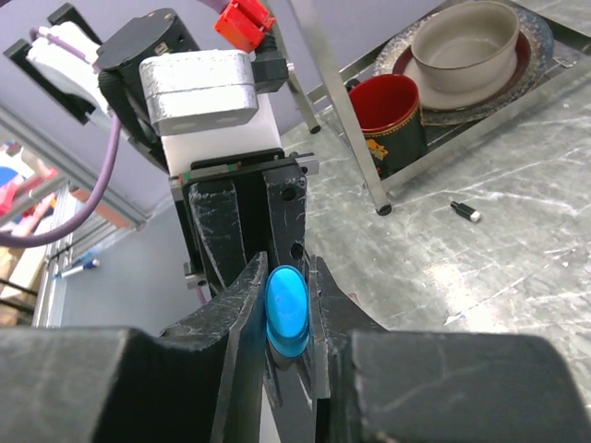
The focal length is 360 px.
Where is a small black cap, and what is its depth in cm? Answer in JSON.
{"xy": [466, 210], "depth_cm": 47.4}
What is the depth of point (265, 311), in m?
0.106
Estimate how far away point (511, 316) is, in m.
0.391
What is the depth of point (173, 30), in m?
0.201
